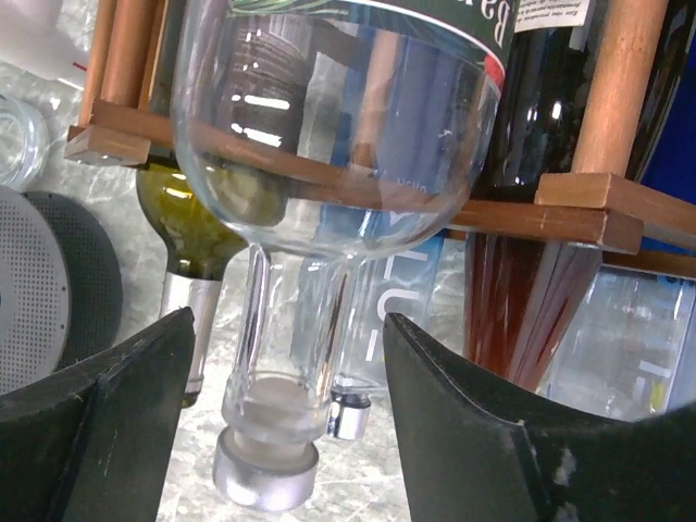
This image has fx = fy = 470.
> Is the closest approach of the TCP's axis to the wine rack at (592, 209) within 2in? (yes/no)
no
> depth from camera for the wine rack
5in
